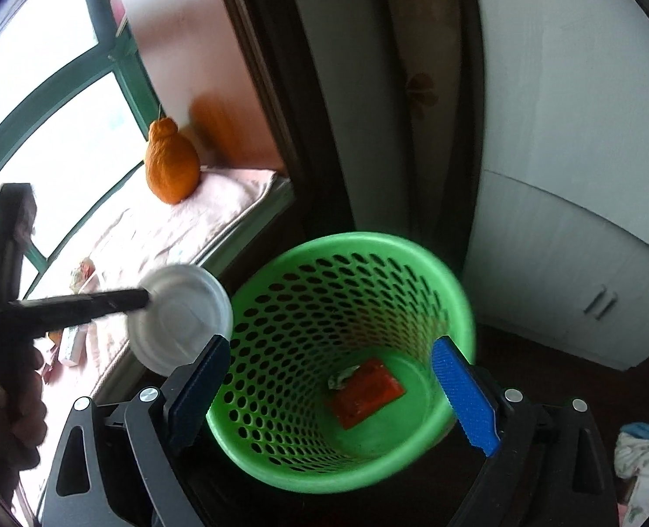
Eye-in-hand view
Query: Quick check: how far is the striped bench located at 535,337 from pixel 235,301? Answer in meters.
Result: I'd need a view that shows the striped bench, and this one doesn't.
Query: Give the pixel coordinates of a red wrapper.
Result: 365,393
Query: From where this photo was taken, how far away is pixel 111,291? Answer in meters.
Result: About 0.166 meters.
